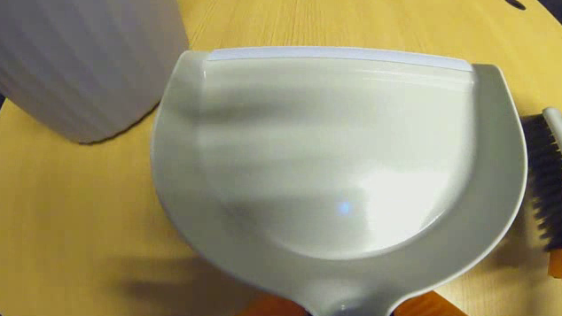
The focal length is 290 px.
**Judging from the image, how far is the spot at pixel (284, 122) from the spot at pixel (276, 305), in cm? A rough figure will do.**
10 centimetres.

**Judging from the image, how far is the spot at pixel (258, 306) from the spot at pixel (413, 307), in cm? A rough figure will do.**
6 centimetres.

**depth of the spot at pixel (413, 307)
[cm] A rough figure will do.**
9 centimetres.

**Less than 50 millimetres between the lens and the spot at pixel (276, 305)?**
No.

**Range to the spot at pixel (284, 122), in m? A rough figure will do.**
0.15 metres.

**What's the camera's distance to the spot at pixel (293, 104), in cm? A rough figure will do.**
15 centimetres.

